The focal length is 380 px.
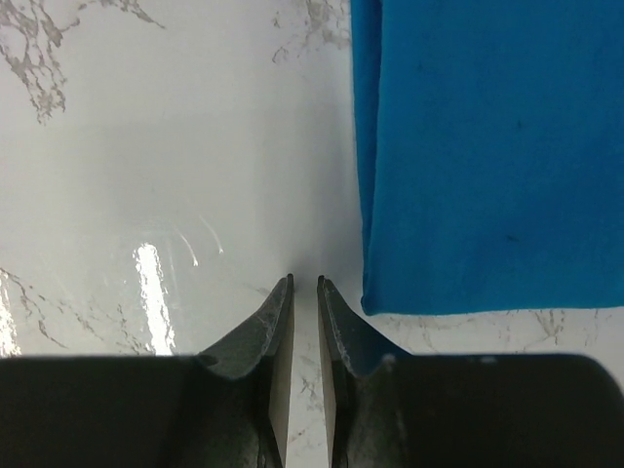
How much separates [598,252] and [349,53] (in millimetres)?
127

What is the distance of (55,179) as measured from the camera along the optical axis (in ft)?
0.469

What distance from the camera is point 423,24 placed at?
0.135 meters

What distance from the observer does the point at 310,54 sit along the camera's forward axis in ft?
0.462

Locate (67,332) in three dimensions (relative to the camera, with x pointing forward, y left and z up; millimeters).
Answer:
(153, 98, -40)

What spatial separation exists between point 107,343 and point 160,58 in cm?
11.4

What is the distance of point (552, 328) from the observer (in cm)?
16.4

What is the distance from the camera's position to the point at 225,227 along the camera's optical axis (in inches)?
5.89

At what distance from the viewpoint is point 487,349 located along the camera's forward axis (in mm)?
164

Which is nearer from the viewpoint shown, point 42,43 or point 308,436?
point 42,43

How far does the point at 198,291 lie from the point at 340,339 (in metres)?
0.084

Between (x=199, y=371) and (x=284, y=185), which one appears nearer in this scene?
(x=199, y=371)

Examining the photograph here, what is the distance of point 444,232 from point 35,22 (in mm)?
168

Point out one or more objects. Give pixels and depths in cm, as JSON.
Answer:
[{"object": "blue shirt", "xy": [487, 146], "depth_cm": 14.6}]

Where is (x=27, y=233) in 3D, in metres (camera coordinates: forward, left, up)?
(0.146, 0.109, 0.001)

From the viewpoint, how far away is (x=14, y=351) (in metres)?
0.153

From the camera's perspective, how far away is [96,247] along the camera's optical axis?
148mm

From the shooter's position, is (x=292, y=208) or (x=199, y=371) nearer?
(x=199, y=371)
